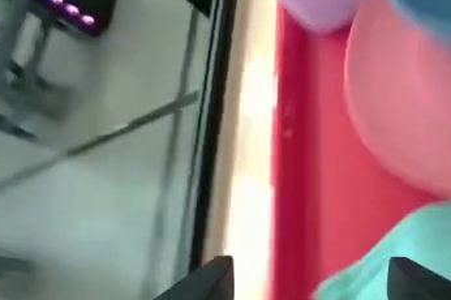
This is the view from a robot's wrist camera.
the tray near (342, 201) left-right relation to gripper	Right
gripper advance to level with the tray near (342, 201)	19.1 cm
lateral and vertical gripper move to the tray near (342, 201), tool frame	Right 3.5 cm; down 4.6 cm
